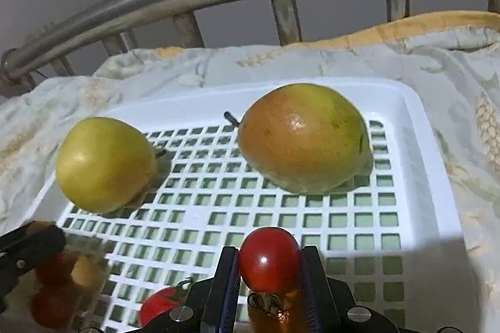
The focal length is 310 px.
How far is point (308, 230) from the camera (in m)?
0.182
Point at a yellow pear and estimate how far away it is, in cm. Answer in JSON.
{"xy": [303, 135], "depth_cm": 15.9}
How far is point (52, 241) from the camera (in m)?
0.152
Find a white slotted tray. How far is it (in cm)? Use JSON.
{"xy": [389, 234], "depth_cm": 16.7}
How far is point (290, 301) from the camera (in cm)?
11.7
